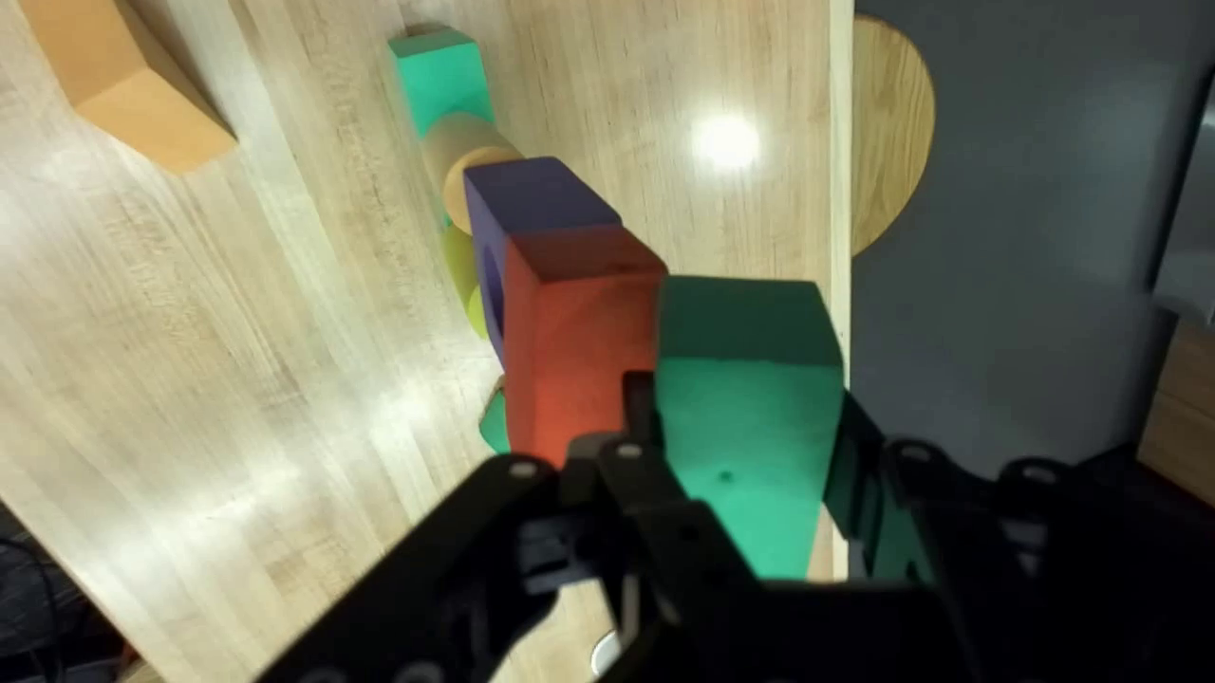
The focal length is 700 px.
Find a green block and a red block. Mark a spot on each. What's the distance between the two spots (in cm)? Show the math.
Green block: at (440, 69), depth ≈ 32.0 cm
Red block: at (584, 273), depth ≈ 17.9 cm
Offset in the image plane ≈ 12.9 cm
Depth offset = 32.0 - 17.9 = 14.1 cm
Total distance = sqrt(offset in the image plane^2 + depth offset^2) = sqrt(12.9^2 + 14.1^2) = 19.1 cm
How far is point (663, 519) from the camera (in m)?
0.098
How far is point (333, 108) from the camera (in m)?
0.383
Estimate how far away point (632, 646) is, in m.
0.085
